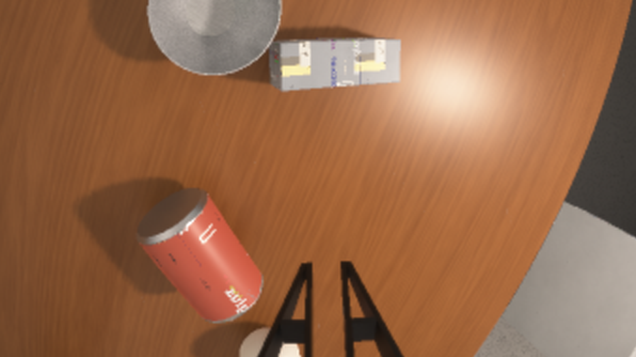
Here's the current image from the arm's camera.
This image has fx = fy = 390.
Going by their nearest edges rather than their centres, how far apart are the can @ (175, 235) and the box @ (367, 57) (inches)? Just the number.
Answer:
4.2
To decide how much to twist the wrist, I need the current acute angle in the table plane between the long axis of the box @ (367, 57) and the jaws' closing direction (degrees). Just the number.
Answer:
1
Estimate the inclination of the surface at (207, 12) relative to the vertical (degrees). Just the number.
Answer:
90
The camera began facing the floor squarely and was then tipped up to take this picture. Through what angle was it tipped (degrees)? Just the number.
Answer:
29
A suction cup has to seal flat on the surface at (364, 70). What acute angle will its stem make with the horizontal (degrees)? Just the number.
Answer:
90
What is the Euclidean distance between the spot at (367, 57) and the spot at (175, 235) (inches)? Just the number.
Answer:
8.5
